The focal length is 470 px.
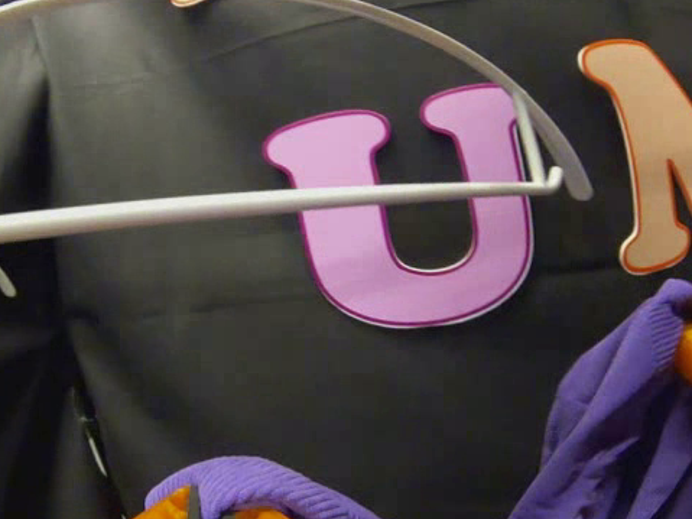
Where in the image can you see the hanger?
(155,110)

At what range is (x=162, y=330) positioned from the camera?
0.540m

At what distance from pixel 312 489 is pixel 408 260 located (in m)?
0.417

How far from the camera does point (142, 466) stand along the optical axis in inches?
21.61

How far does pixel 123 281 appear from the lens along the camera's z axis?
539 millimetres

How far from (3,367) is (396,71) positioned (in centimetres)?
60.4

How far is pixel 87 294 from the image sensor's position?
54.2cm

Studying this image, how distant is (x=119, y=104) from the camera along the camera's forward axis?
0.528 metres

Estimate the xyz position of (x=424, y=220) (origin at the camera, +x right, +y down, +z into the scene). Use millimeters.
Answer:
(91, -50, 523)

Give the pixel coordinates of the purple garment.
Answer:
[610,500]

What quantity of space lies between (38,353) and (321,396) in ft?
1.203

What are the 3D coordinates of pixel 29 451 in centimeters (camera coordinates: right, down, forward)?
(-37.3, 27.6, 42.4)

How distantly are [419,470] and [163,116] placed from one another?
599mm

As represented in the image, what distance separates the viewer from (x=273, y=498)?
11.6 cm

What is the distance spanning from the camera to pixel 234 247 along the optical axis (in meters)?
0.534

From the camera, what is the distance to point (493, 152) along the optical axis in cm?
45.4
